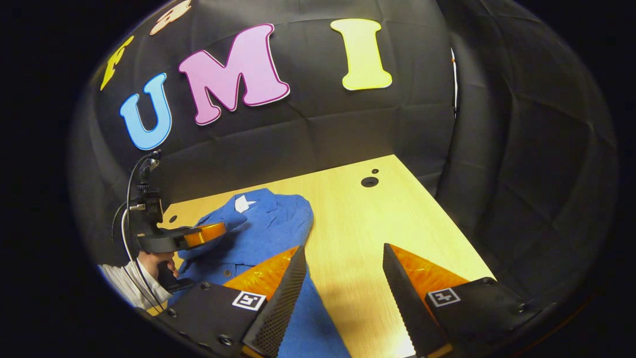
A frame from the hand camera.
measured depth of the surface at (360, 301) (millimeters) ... 246
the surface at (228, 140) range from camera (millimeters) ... 589
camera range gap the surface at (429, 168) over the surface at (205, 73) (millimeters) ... 304
